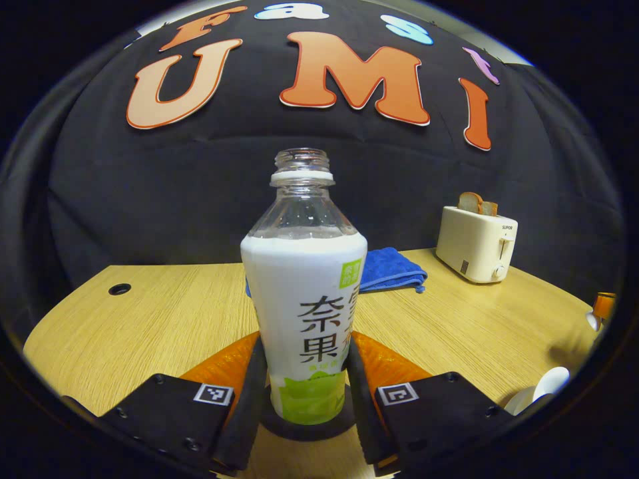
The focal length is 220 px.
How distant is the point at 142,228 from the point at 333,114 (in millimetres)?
535

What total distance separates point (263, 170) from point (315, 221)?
387 millimetres

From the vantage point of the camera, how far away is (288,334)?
85mm

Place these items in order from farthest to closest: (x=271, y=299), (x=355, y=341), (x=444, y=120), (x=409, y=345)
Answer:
(x=444, y=120) > (x=409, y=345) > (x=355, y=341) > (x=271, y=299)

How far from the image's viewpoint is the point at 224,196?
1.352 feet

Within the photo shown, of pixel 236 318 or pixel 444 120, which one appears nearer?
pixel 236 318

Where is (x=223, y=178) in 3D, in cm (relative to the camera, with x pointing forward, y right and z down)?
(39.8, -20.0, -14.7)

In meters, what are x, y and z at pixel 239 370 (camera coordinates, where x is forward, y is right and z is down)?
(0.079, -0.037, 0.072)

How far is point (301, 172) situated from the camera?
0.09 m

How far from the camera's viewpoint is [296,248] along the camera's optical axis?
0.07 m

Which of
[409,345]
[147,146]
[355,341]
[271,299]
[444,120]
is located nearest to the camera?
[271,299]

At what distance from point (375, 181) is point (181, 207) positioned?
0.45 metres

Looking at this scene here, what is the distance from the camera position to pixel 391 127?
1.411 feet

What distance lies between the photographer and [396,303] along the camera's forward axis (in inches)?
12.48

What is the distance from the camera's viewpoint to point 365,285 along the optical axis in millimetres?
347

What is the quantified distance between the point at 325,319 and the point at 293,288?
22 mm

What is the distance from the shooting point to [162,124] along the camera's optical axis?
306 mm

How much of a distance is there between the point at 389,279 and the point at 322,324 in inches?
12.07

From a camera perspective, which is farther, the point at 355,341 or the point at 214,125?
the point at 214,125

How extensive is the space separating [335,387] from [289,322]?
0.07 meters

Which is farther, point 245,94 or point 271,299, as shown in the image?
point 245,94

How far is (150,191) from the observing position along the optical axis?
0.35 metres

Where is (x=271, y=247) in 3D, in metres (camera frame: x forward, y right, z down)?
(0.076, -0.017, 0.003)
